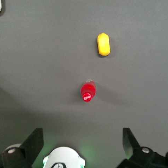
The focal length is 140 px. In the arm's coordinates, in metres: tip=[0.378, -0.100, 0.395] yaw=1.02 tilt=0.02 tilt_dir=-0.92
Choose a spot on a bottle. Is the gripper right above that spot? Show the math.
Bottle: at (88, 91)
Where the gripper would land: (87, 90)
Gap right in the picture: about 0.004 m
Gap up in the picture: about -0.002 m
Picture right, in the arm's axes = (cos(yaw), sin(yaw)) = (cos(1.02), sin(1.02)) = (0.523, 0.852)
Picture up, in the arm's axes = (-sin(yaw), cos(yaw)) = (-0.852, 0.523)
Move = gap right * picture right + gap up * picture up = 0.004 * (0.523, 0.852) + (-0.002) * (-0.852, 0.523) = (0.004, 0.002) m
Goal = tip + move = (0.378, -0.100) + (0.004, 0.002) = (0.382, -0.098) m
Distance to move = sqrt(0.004^2 + 0.002^2) = 0.004 m
Lined up (within 0.02 m)? 0.004 < 0.02, so yes
